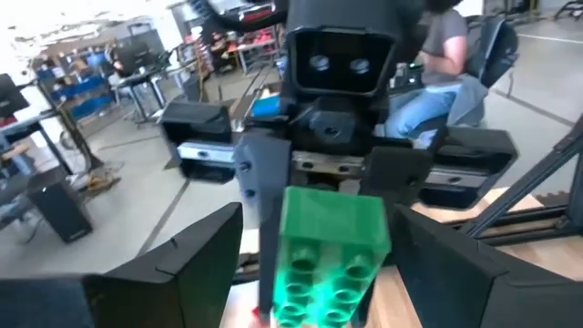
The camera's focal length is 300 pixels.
From where the picture was taken, the spot at pixel (x=261, y=78) is about 17.8ft away.
From the camera's viewpoint, the farther of the spot at pixel (x=173, y=45) and the spot at pixel (x=553, y=109) is the spot at pixel (x=173, y=45).
The distance from the spot at pixel (x=548, y=134) to the spot at pixel (x=553, y=109) is 1.7ft.
Measured in 3D, the distance from the spot at pixel (x=46, y=149) to the spot at pixel (x=173, y=45) is 9.1ft.
Relative to the camera, the spot at pixel (x=89, y=97) sits at a depth of 15.9ft.
The actual distance between the spot at pixel (x=89, y=97) and the spot at pixel (x=261, y=78) is close to 9.5ft.
Relative to the camera, the spot at pixel (x=46, y=149) sits at a depth of 13.1ft.
The camera is separated from the spot at pixel (x=18, y=137) by 12.1ft.
